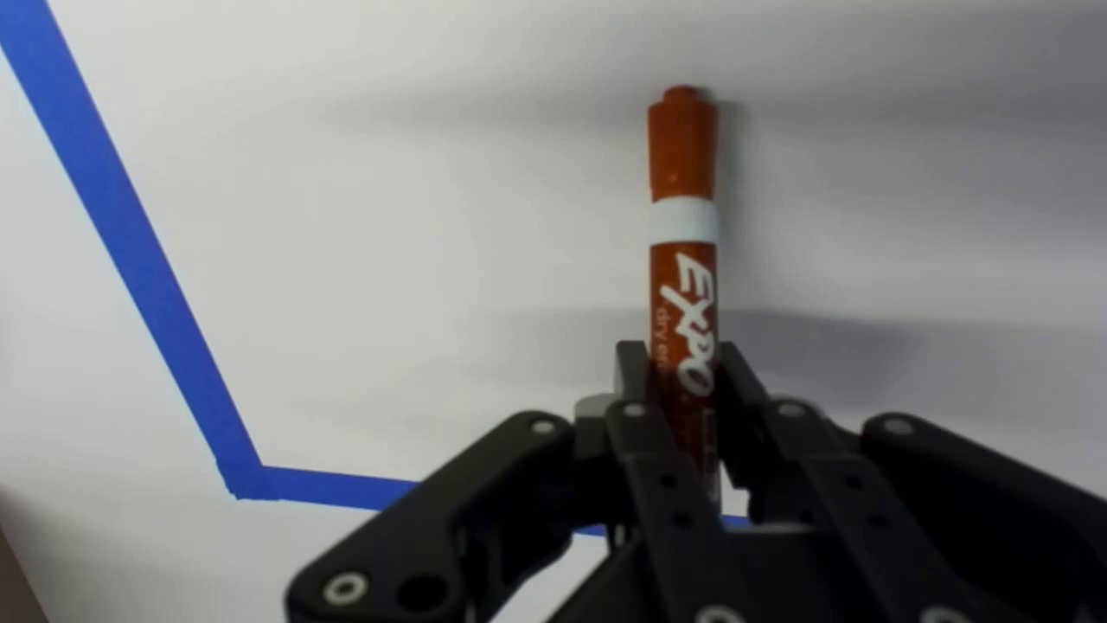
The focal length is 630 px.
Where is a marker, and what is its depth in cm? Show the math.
Location: (681, 115)
Endpoints: (650, 295), (716, 294)
Size in pixels = sqrt((716 - 650)^2 + (295 - 294)^2) = 66 px
Physical size ≈ 1.6 cm
Distance = focal length * physical size / size in pixels = 630 * 1.6 / 66 = 15.3 cm
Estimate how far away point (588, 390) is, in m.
0.230
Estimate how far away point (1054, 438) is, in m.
0.206
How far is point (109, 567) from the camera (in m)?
0.381
